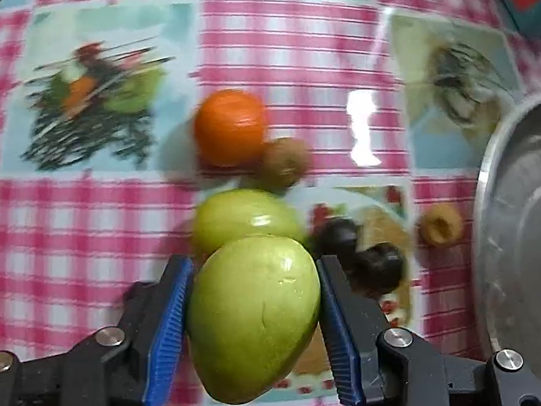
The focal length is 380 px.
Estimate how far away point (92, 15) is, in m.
0.23
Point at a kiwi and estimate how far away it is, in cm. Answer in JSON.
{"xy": [285, 159], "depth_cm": 18.4}
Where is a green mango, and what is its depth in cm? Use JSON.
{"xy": [251, 320], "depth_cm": 8.7}
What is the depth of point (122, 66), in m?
0.22
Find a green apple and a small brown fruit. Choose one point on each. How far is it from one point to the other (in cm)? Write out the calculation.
Green apple: at (242, 220), depth ≈ 16.4 cm
Small brown fruit: at (441, 226), depth ≈ 18.5 cm
Difference in the image plane ≈ 10.6 cm
Depth difference = 18.5 − 16.4 = 2.1 cm
Straight-line distance = √(difference in the image plane² + depth difference²) = √(10.6² + 2.1²) = 10.8 cm
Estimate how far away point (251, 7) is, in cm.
23.8
